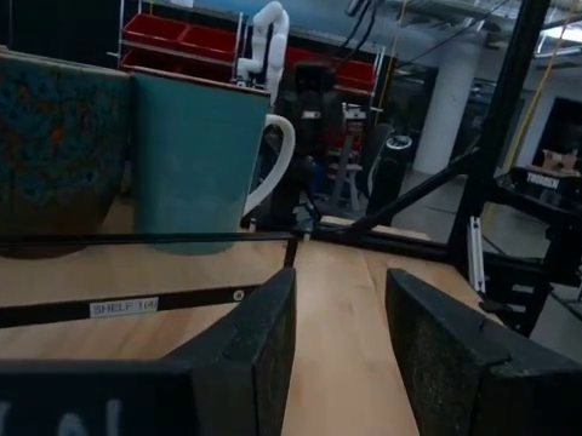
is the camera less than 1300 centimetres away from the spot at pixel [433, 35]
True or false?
true
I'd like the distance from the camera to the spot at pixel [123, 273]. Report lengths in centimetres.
~23.6 centimetres
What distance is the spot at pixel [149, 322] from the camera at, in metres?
~0.435 metres
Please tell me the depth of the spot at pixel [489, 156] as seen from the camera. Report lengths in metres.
~0.722 metres
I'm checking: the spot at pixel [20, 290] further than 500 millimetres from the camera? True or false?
false
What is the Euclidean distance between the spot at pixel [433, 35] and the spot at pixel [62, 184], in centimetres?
~594.2 centimetres
